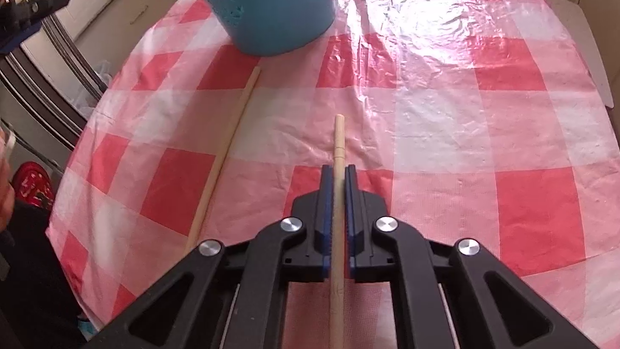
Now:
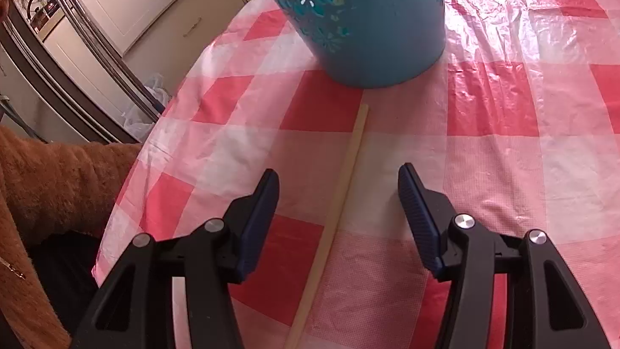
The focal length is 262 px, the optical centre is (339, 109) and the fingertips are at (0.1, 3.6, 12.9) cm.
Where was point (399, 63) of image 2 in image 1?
[286, 35]
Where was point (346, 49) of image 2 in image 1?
[244, 24]
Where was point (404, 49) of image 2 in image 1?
[288, 23]
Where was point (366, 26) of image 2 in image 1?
[256, 5]
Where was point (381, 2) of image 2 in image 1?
out of view
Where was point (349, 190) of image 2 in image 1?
[237, 129]
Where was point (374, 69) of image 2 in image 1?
[267, 40]
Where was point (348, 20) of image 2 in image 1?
[242, 0]
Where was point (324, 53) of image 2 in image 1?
[231, 29]
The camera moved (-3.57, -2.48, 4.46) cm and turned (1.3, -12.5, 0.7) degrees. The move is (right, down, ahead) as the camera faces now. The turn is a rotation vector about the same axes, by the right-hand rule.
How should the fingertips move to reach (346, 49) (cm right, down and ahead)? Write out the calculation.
In image 1: (244, 24)
Lens distortion: too large to triangulate
Estimated depth ≈ 14.7 cm
Right of the camera = (x - centre x) · depth / focal length = (346 - 339) · 14.7 / 262 = 0.4 cm
Down from the camera = (y - centre y) · depth / focal length = (49 - 109) · 14.7 / 262 = -3.4 cm
From the fingertips = (right, down, depth) - fingertips = (0.4, -3.4, 14.7) - (0.1, 3.6, 12.9) = (0.3, -7.0, 1.8) cm
Between the fingers? no
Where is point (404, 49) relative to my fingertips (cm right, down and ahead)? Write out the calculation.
In image 1: (288, 23)
Lens distortion: too large to triangulate
Estimated depth ≈ 14.7 cm
Right of the camera ≈ 3.8 cm
Down from the camera ≈ -3.5 cm
From the fingertips = (right, down, depth) - fingertips = (3.8, -3.5, 14.7) - (0.1, 3.6, 12.9) = (3.7, -7.1, 1.8) cm
Between the fingers? no
